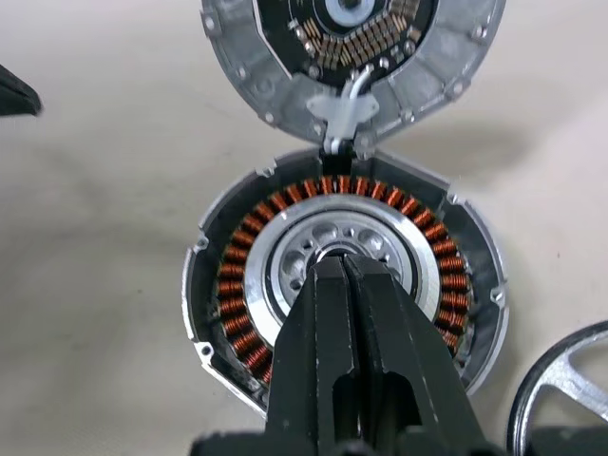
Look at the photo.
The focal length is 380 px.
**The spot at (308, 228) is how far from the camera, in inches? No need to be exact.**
The camera is 5 in from the spot at (308, 228).

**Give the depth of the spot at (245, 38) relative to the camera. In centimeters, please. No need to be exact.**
Its depth is about 12 cm.

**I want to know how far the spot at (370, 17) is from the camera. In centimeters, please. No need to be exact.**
Approximately 11 cm.

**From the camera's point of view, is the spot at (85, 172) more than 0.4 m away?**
No

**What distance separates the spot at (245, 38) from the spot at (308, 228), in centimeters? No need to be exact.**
Somewhere around 6 cm.

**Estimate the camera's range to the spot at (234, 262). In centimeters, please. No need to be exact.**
Maybe 12 cm.

